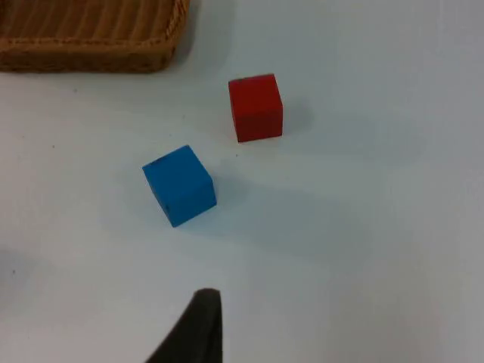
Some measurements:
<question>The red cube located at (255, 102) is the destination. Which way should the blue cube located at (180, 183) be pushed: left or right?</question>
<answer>right</answer>
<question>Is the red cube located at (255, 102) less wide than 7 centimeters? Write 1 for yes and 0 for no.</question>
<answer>1</answer>
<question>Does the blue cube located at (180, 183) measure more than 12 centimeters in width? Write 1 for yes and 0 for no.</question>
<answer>0</answer>
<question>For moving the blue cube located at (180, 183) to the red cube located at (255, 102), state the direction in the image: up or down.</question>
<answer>up</answer>
